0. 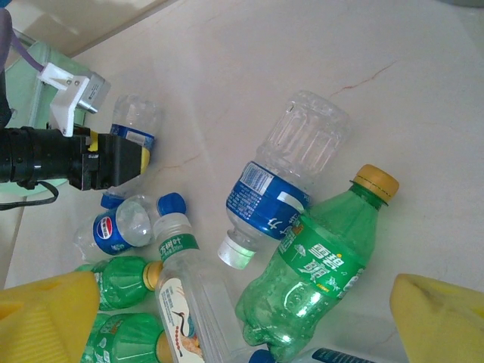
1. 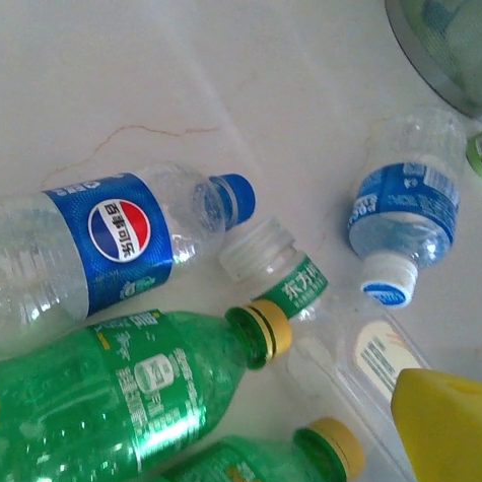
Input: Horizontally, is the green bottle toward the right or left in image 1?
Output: Left
